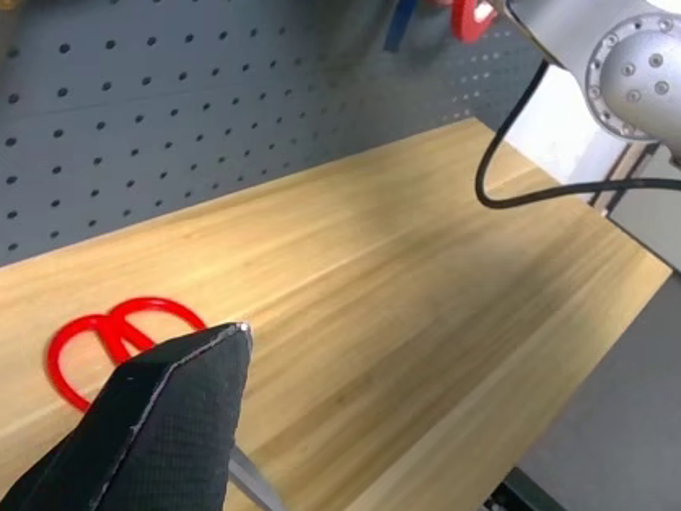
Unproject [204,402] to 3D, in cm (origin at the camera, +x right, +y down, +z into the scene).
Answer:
(-1.8, 2.0, 8.6)

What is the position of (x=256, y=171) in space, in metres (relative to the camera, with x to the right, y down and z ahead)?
(-0.064, -0.064, 0.509)

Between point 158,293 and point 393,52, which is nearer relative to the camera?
point 158,293

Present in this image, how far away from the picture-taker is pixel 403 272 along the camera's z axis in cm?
50.1

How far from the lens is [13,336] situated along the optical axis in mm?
359

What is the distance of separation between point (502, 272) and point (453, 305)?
0.08 metres

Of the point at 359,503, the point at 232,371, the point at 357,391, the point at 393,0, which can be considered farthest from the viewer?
the point at 393,0

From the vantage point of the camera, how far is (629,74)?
279 millimetres

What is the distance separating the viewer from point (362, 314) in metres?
0.45

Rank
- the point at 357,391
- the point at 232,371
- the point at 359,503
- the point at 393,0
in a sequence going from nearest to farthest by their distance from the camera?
the point at 232,371 < the point at 359,503 < the point at 357,391 < the point at 393,0

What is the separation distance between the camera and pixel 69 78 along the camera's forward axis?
33.5 centimetres

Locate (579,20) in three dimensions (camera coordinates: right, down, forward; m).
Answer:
(0.109, -0.108, 0.287)

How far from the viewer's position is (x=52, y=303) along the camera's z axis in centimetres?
38.3

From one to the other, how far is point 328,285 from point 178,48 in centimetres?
18.4

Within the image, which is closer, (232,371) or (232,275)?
(232,371)

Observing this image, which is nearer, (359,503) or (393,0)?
(359,503)

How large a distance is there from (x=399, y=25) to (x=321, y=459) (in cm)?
33.8

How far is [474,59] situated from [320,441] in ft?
1.48

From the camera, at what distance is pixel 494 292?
0.52 meters

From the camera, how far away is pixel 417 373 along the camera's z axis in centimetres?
42.5

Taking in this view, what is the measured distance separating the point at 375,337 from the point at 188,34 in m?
0.22

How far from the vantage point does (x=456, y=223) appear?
57.7 centimetres
